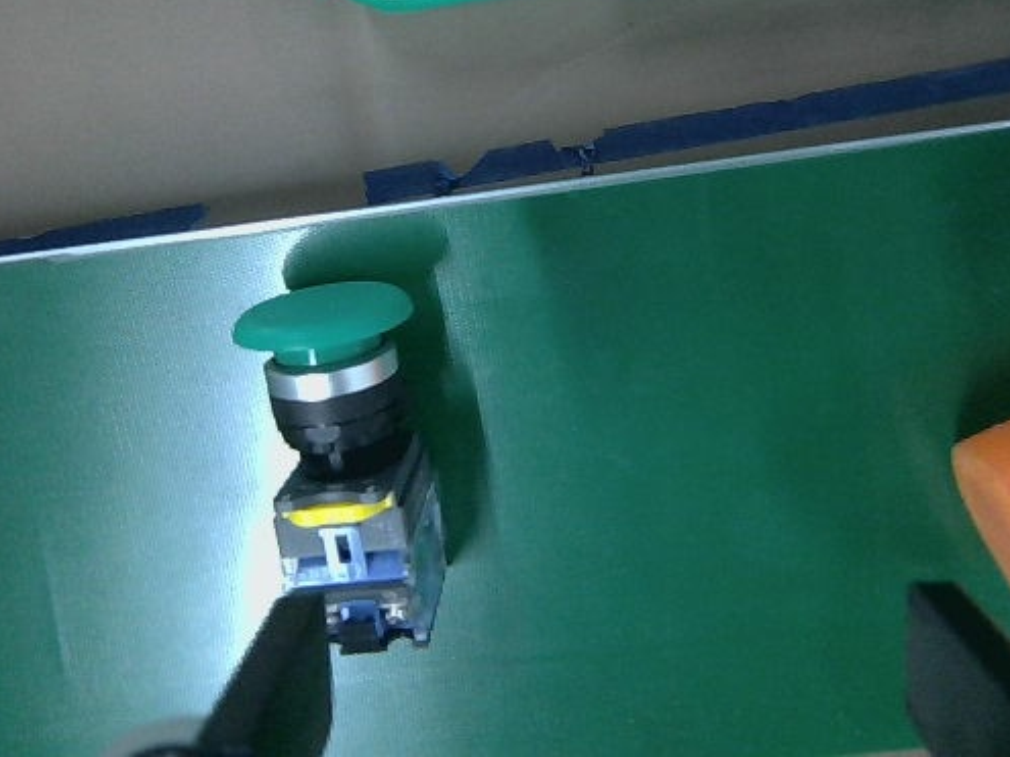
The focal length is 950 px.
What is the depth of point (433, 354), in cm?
22.9
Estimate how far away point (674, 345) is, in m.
0.225
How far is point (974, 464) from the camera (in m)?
0.199
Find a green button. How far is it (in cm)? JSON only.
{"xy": [329, 323], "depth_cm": 20.5}
